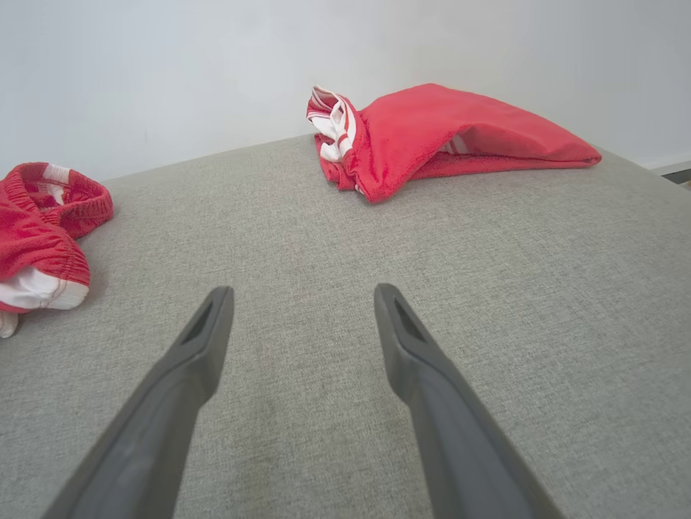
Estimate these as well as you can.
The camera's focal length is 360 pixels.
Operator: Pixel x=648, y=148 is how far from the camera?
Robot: 74.4 cm
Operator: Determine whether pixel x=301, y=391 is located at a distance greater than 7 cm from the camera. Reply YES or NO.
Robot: YES
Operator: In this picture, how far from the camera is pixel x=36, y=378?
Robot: 15.9 cm
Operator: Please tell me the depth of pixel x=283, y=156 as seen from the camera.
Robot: 35.3 cm
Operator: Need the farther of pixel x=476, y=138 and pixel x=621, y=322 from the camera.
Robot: pixel x=476, y=138
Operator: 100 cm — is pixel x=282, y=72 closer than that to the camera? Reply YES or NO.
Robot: YES
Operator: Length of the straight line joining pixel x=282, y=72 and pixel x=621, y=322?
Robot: 51.3 cm
